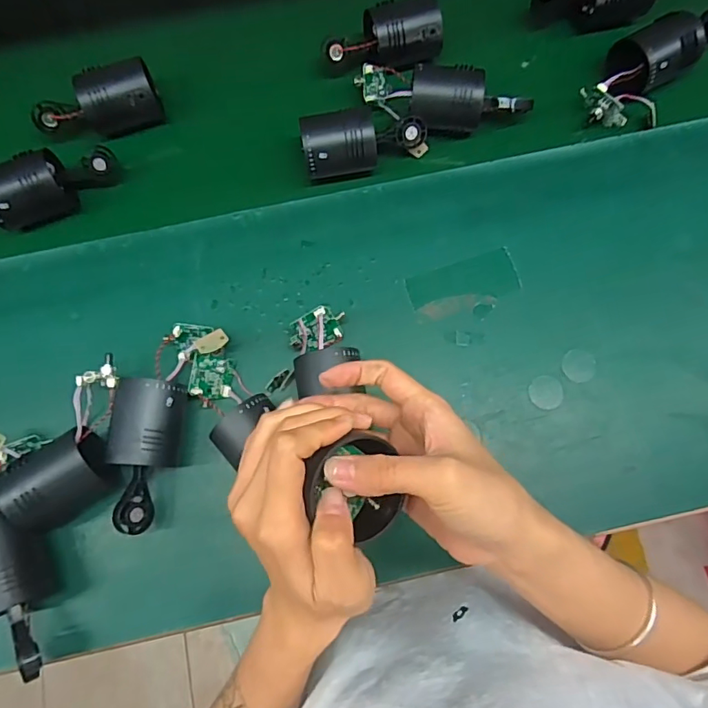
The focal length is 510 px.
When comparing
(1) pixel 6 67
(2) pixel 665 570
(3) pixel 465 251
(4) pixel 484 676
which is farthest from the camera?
(2) pixel 665 570

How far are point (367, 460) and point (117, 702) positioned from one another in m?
1.179

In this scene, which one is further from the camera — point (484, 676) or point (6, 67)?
point (6, 67)

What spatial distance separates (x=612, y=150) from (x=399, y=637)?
1.527 ft

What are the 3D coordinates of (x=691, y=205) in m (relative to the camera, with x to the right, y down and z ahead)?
(0.319, -0.141, 0.479)

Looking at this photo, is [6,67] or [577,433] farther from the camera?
[6,67]

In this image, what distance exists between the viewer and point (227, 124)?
0.697 m

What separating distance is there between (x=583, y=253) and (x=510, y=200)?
82mm

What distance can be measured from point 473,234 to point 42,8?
2.870 feet

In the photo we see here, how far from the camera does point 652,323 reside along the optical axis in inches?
17.69

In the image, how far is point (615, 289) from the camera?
0.455 metres

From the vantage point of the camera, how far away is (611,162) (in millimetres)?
478

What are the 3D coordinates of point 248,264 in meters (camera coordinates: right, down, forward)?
(-0.098, -0.083, 0.470)

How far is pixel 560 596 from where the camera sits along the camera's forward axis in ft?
0.891

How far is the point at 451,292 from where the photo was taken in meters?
0.460

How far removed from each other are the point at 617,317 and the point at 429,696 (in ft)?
1.117

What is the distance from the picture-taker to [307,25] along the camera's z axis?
684 millimetres

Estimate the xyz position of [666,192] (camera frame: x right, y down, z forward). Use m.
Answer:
(0.292, -0.151, 0.474)

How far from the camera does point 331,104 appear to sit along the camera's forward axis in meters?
0.576

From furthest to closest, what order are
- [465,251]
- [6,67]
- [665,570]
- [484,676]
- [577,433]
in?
[665,570] > [6,67] > [465,251] > [577,433] > [484,676]

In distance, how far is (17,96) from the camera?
34.84 inches

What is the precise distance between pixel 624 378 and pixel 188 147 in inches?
23.80
